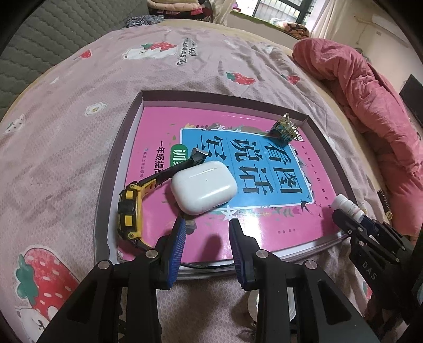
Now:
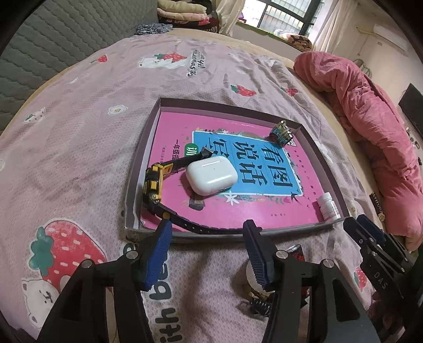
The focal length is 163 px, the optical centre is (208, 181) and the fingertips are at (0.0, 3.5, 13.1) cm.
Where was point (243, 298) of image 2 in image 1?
[244, 327]
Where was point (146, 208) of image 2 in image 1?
[124, 240]
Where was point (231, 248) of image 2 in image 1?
[230, 278]
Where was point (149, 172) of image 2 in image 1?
[122, 200]
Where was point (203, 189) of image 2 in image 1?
[193, 208]
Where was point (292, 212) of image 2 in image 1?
[302, 226]
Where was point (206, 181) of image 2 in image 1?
[197, 197]
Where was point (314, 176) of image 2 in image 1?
[325, 176]
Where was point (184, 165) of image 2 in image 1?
[169, 176]
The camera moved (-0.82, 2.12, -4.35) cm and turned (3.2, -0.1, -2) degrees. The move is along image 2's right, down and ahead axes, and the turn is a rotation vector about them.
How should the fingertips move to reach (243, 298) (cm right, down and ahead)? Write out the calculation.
In image 1: (244, 327)
Lens distortion: too large to triangulate
Estimated depth ≈ 14.1 cm
Right of the camera ≈ 3.8 cm
Down from the camera ≈ 12.8 cm
From the fingertips = (right, down, depth) - fingertips = (3.8, 12.8, 14.1) - (0.0, 3.5, 13.1) = (3.8, 9.3, 1.0) cm
Would the fingertips close on that exact spot? no
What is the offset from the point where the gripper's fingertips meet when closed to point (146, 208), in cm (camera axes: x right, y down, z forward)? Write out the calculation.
In image 1: (124, 240)
Lens distortion: too large to triangulate
Estimated depth ≈ 15.6 cm
Right of the camera ≈ -6.3 cm
Down from the camera ≈ 2.7 cm
From the fingertips = (right, down, depth) - fingertips = (-6.3, 2.7, 15.6) - (0.0, 3.5, 13.1) = (-6.3, -0.8, 2.5) cm
Would the fingertips close on that exact spot? no
